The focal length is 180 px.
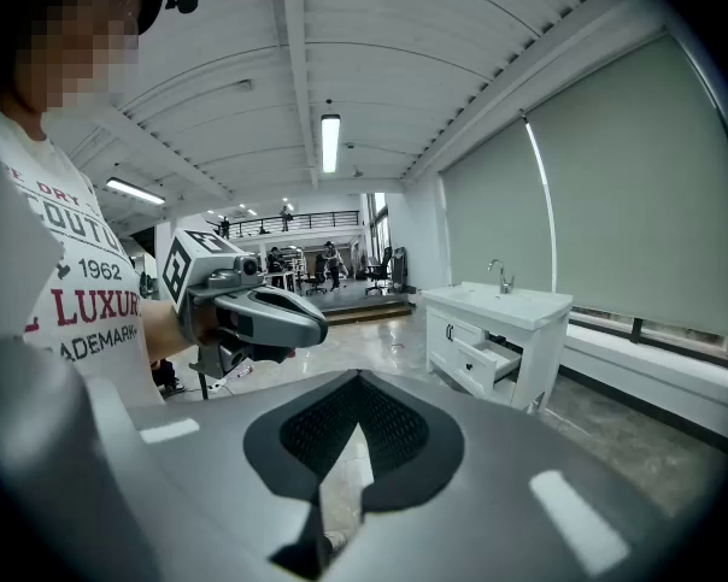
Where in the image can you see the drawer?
(503, 360)

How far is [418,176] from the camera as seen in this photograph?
3215 millimetres

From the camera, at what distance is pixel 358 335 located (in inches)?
110.69

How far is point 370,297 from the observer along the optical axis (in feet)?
14.179

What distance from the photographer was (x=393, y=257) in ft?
15.718

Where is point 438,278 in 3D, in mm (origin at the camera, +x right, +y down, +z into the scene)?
(1378, -218, 3237)

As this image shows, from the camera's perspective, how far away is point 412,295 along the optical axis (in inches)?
155.72

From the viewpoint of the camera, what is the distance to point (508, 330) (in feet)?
2.664

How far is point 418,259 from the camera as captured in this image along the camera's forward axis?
381.6 centimetres

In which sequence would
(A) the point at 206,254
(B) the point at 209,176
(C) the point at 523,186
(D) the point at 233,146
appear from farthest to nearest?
1. (B) the point at 209,176
2. (D) the point at 233,146
3. (C) the point at 523,186
4. (A) the point at 206,254

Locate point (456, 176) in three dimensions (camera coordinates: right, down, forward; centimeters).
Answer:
(153.0, -188.1, 249.9)

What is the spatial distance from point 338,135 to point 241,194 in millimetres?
2799

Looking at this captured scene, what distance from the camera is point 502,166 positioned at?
1.653 meters

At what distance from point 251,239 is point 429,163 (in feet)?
16.124

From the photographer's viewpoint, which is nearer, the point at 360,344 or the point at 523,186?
the point at 523,186

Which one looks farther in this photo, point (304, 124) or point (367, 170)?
point (367, 170)

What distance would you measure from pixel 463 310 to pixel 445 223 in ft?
7.964

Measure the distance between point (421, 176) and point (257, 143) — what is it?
9.676ft
